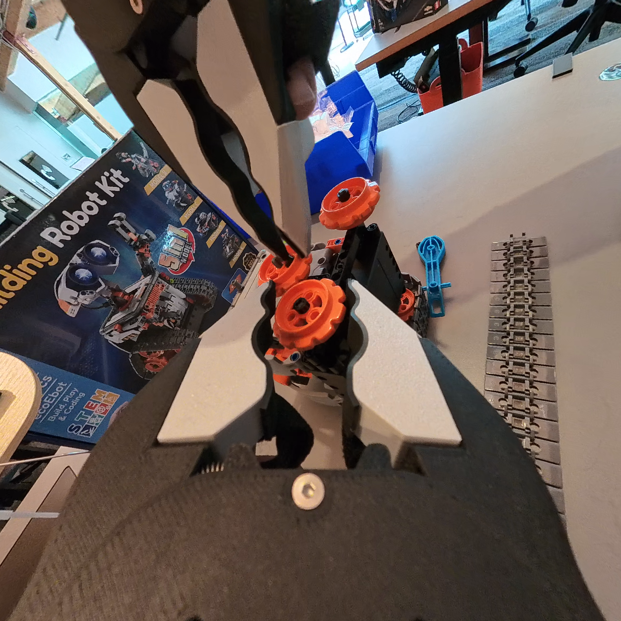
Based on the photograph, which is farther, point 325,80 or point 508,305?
point 325,80

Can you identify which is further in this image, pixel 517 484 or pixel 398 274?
pixel 398 274

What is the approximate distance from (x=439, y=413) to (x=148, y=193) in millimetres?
365

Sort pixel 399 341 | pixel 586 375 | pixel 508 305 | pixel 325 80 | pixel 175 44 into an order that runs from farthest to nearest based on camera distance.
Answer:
1. pixel 325 80
2. pixel 508 305
3. pixel 586 375
4. pixel 175 44
5. pixel 399 341

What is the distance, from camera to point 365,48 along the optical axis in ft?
4.23

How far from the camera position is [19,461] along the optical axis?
0.19 metres

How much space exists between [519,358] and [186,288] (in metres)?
0.36

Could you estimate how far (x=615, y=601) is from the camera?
119mm

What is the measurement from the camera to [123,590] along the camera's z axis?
0.126 ft

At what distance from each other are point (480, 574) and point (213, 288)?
0.38m

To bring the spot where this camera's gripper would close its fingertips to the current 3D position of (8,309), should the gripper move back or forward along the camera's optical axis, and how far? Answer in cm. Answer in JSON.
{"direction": "forward", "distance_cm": 8.0}

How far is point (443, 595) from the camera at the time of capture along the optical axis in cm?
3.8

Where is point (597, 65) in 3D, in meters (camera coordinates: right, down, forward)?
(0.338, -0.288, 0.306)

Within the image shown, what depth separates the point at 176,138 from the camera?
12.7 centimetres

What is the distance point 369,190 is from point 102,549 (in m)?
0.17

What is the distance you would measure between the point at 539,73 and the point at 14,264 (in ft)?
2.13

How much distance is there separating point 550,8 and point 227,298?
3.15 metres

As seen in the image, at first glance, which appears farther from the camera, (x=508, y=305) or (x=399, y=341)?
(x=508, y=305)

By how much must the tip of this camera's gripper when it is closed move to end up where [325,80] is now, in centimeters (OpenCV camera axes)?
(6.8, -103.2, 103.3)

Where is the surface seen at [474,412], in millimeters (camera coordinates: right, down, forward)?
(43, 26, 68)

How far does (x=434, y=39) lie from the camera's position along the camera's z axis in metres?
1.10

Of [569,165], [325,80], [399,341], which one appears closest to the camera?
[399,341]

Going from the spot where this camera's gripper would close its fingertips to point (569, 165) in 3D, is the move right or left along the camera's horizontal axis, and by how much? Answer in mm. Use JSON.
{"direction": "right", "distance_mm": 252}

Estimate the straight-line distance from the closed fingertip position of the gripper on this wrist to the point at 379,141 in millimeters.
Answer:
448

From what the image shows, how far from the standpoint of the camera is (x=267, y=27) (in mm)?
87

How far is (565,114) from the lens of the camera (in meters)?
0.29

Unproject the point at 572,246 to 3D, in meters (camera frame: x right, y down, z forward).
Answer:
(0.212, -0.052, 0.211)
